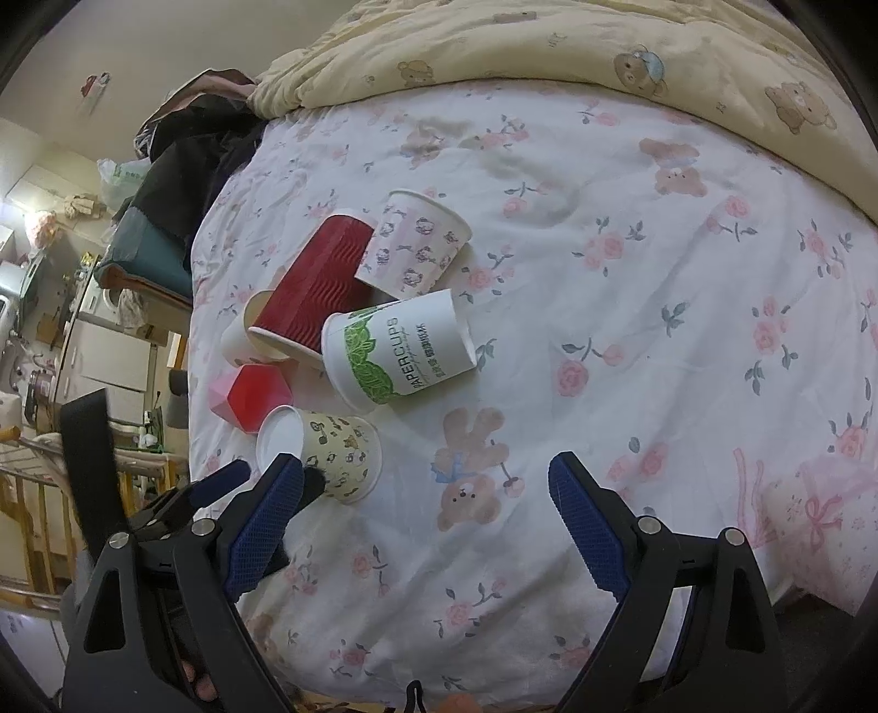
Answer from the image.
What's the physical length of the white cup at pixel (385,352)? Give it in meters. 0.088m
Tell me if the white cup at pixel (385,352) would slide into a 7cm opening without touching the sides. yes
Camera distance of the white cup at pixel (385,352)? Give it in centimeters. 19.5cm
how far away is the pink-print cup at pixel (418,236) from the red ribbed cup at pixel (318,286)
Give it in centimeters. 8.4cm
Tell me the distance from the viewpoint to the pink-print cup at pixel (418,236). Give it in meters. 0.214m
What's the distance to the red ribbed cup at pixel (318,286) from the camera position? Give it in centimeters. 23.9cm
